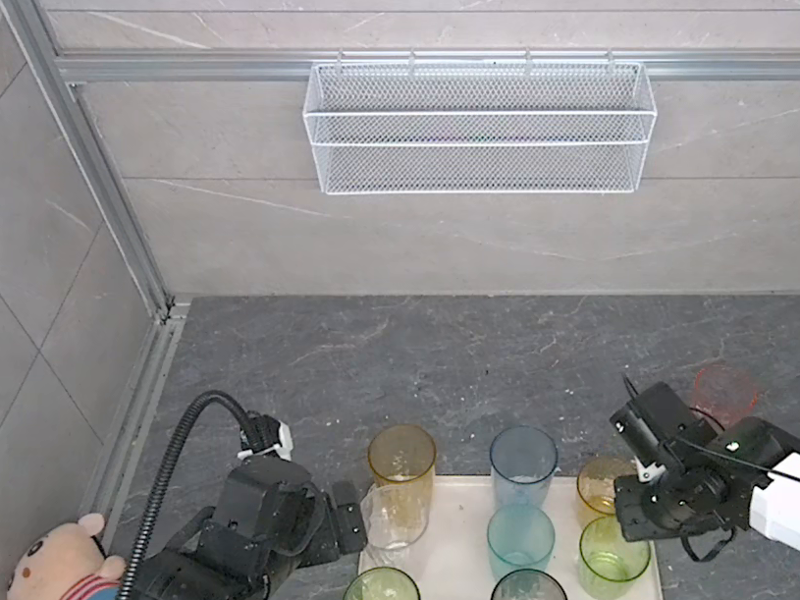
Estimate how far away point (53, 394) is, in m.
0.98
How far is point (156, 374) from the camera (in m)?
1.16
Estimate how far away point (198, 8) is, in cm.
89.6
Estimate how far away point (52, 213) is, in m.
0.98
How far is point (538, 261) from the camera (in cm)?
121.4
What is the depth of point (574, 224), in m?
1.17
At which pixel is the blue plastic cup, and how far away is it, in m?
(525, 455), 0.903 m
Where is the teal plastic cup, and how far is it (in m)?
(518, 535), 0.917 m
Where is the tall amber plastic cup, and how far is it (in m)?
(401, 483), 0.860 m
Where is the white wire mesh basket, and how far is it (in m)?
(401, 139), 0.900 m
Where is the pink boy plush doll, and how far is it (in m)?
(45, 586), 0.841 m
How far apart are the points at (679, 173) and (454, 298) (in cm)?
41.8
